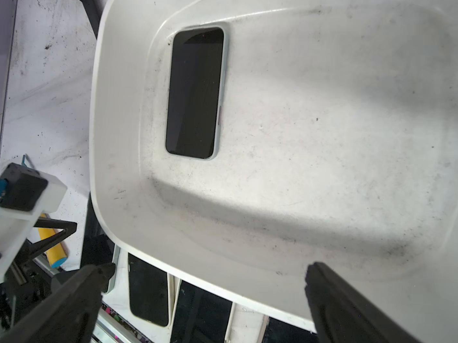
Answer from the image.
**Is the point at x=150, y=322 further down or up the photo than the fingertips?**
down

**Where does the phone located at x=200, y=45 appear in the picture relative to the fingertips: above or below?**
above

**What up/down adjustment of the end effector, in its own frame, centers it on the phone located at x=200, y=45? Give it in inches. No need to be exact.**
3 up

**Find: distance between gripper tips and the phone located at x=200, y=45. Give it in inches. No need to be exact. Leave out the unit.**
10

